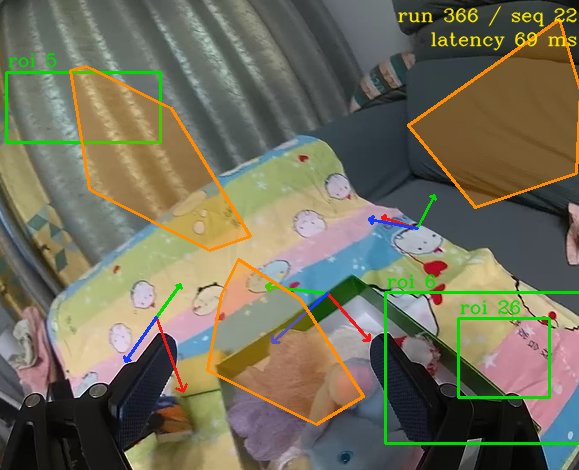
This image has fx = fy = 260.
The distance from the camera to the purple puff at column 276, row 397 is nineteen centimetres.
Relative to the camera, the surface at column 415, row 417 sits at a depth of six centimetres.
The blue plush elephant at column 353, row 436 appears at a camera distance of twelve centimetres.
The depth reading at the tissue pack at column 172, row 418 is twenty-six centimetres.
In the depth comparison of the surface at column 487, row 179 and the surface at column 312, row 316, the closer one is the surface at column 312, row 316.
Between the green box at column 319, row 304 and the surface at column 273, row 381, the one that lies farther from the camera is the green box at column 319, row 304.
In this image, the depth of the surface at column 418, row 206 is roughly fifty-seven centimetres.
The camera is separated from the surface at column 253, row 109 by one hundred centimetres.
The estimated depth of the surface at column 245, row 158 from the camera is one hundred four centimetres.
